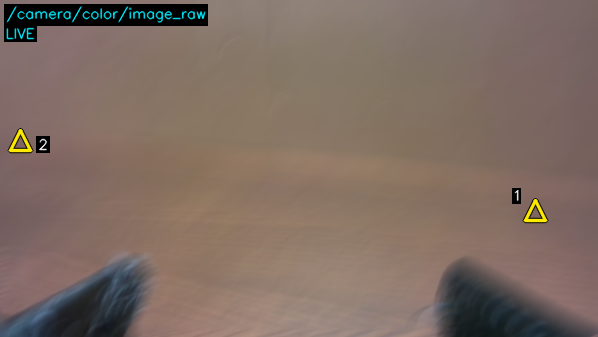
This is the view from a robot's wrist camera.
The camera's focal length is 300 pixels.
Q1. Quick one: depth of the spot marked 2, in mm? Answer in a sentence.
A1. The range from the camera to the spot marked 2 is 726 millimeters.

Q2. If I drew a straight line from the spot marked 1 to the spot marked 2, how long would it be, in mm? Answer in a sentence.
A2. In the real scene, the spot marked 1 and the spot marked 2 are separated by 1077 millimeters, point to point.

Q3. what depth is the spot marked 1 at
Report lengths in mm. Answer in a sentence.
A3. The spot marked 1 sits 460 millimeters from the camera.

